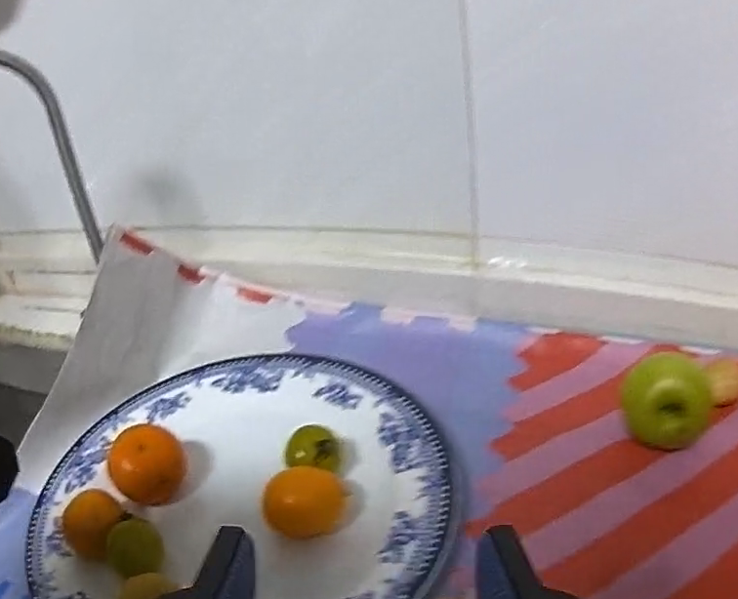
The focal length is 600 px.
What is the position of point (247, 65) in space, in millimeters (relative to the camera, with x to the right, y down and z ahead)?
(-77, -152, 362)

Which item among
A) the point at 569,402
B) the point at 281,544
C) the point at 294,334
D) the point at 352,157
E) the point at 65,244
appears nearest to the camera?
the point at 281,544

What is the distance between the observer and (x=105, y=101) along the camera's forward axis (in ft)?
1.351

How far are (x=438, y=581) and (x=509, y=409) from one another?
116 millimetres

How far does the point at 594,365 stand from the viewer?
1.122 feet

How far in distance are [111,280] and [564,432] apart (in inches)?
11.19

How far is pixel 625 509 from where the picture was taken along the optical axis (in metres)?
0.251

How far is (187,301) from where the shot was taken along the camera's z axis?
1.343ft

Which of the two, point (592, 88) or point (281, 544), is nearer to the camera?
point (281, 544)

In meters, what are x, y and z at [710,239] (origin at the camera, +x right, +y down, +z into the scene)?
(0.201, -0.041, 0.315)

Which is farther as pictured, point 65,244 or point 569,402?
point 65,244

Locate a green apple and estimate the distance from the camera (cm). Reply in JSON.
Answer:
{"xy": [665, 398], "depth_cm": 26.3}

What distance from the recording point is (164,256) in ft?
1.282

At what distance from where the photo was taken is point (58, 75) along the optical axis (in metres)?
0.413

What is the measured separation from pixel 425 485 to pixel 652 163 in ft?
0.709

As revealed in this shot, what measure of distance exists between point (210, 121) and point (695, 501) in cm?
37.3

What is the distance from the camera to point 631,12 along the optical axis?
270 millimetres

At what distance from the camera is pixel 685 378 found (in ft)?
0.865

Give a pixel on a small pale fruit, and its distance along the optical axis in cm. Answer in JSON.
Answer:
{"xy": [726, 379], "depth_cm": 29.3}
